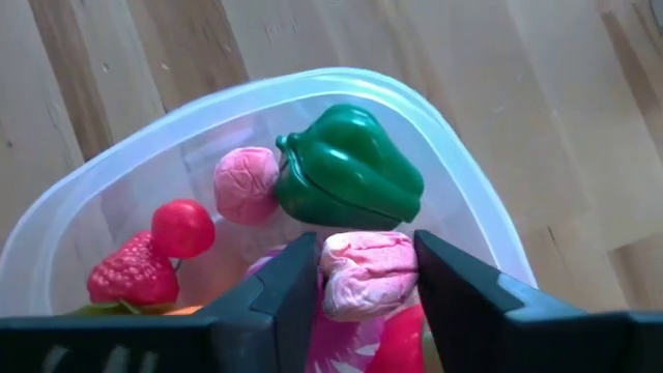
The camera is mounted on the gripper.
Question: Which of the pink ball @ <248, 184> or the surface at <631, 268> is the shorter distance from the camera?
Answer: Looks like the pink ball @ <248, 184>.

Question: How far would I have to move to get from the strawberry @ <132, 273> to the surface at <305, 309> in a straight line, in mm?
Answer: It comes to 83 mm.

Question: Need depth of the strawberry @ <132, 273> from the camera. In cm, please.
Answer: That's 12.7 cm.

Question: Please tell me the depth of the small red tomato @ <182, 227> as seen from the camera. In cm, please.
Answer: Its depth is about 13.0 cm.

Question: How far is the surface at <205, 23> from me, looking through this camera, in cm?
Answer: Around 16.9 cm.

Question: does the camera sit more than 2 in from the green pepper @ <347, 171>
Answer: yes

